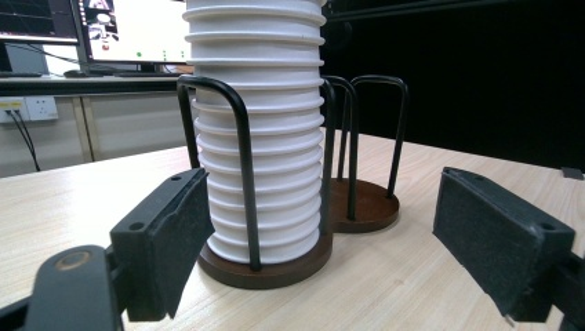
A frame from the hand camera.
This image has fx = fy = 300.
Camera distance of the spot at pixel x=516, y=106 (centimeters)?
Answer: approx. 71.4 cm
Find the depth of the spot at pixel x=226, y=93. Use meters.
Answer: approx. 0.149 m
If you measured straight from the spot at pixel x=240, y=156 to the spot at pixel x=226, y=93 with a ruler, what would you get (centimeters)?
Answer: approx. 3.4 cm
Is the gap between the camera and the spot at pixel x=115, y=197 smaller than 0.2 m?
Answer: no
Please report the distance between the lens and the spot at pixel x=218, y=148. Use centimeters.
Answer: approx. 17.7 cm
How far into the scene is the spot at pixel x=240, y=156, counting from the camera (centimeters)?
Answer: approx. 16.2 cm
